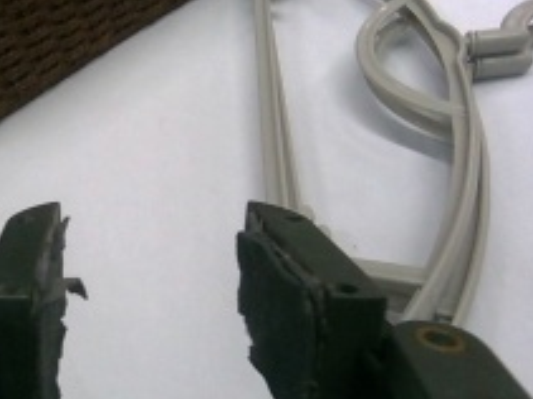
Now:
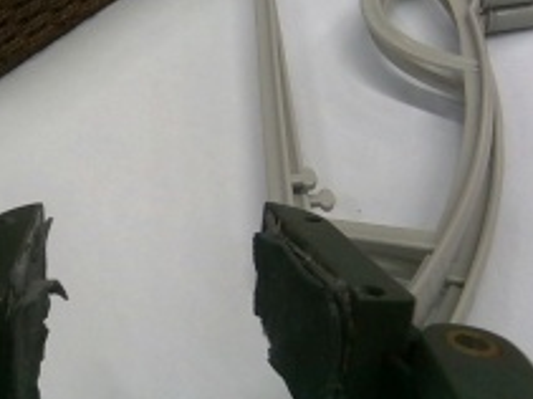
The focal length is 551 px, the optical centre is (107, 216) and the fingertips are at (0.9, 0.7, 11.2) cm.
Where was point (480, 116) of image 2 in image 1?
[467, 157]
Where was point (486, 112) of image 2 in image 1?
[473, 153]
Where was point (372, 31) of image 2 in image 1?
[367, 76]
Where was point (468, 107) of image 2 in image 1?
[456, 149]
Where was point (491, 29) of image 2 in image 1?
[478, 75]
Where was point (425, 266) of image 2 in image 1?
[415, 299]
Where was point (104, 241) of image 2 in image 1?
[113, 271]
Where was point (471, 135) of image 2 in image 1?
[459, 174]
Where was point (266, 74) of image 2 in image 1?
[266, 110]
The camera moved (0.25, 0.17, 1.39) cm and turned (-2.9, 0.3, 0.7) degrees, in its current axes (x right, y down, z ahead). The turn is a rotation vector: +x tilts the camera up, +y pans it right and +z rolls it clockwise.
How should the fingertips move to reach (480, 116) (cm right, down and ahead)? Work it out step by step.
Match in image 1: (467, 157)
Lens distortion: small
Corrected for the turn = (467, 157) rotated by (2.9, -0.3, -0.7) degrees = (464, 124)
Shift in x = 464 - 480 = -16 px
Pixels from centre = 464 - 107 = 357 px
Depth = (focal length * move right - pixels from centre * move ahead) / shift = (551 * 0.25 - 357 * 1.39) / (-16) = (137.75 - 496.23) / (-16) = -358.48 / (-16) = 22.4 cm
Right of the camera = (x - centre x) * depth / focal length = (480 - 107) * 22.4 / 551 = 15.2 cm
Down from the camera = (y - centre y) * depth / focal length = (116 - 216) * 22.4 / 551 = -4.1 cm
From the fingertips = (right, down, depth) - fingertips = (15.2, -4.1, 22.4) - (0.9, 0.7, 11.2) = (14.3, -4.8, 11.2) cm
Would closing now pinch that exact spot? no
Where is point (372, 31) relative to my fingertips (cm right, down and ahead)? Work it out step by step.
Match in image 1: (367, 76)
Lens distortion: small
Corrected for the turn = (367, 76) rotated by (2.9, -0.3, -0.7) degrees = (365, 43)
Shift in y = 43 - 31 = 12 px
Pixels from centre = 43 - 216 = -173 px
Depth = (focal length * move down - pixels from centre * move ahead) / shift = (551 * 0.17 - (-173) * 1.39) / 12 = (93.67 - (-240.47)) / 12 = 334.14 / 12 = 27.8 cm
Right of the camera = (x - centre x) * depth / focal length = (372 - 107) * 27.8 / 551 = 13.4 cm
Down from the camera = (y - centre y) * depth / focal length = (31 - 216) * 27.8 / 551 = -9.3 cm
From the fingertips = (right, down, depth) - fingertips = (13.4, -9.3, 27.8) - (0.9, 0.7, 11.2) = (12.5, -10.0, 16.6) cm
Would closing now pinch that exact spot? no
